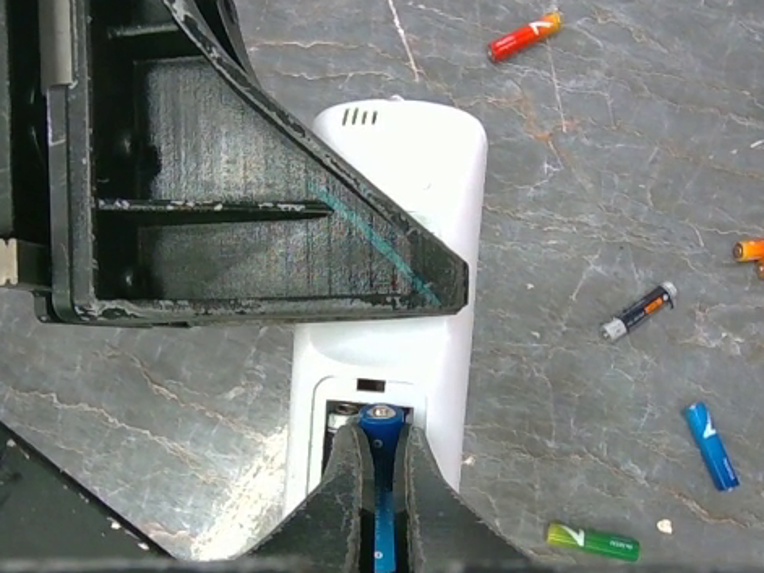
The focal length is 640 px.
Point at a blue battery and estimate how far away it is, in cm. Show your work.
Position in the image: (712, 450)
Endpoints: (692, 404), (729, 487)
Size in the image = √((729 - 692)² + (487 - 404)²) = 91 px
Physical size ≈ 4.2 cm
Distance = focal length · physical size / size in the image = 640 · 4.2 / 91 = 29.5 cm
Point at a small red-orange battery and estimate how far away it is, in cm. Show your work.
Position in the image: (500, 49)
Endpoints: (488, 55), (559, 20)
Size in the image = √((559 - 488)² + (55 - 20)²) = 79 px
Physical size ≈ 4.5 cm
Distance = focal length · physical size / size in the image = 640 · 4.5 / 79 = 36.5 cm
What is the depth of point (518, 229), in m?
0.340
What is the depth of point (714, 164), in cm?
33.9
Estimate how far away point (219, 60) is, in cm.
13.3
